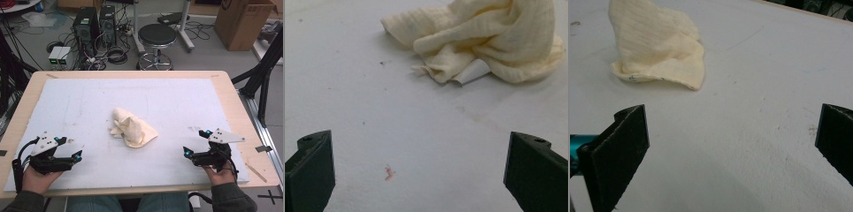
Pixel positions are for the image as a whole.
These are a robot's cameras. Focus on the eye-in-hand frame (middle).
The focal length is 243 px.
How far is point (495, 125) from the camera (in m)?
0.208
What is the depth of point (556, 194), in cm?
7.4
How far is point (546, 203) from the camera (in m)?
0.078
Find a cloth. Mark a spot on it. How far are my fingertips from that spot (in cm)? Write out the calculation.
Where the fingertips would meet: at (417, 149), depth ≈ 11.4 cm
Cloth: at (488, 42), depth ≈ 24.5 cm
Forward = object depth − fingertip depth = 24.5 − 11.4 = 13.1 cm
Right of the fingertips ≈ 8.4 cm
Down from the fingertips ≈ -10.0 cm
Straight-line distance = √(forward² + right² + down²) = √(13.1² + 8.4² + (-10.0)²) = 18.5 cm
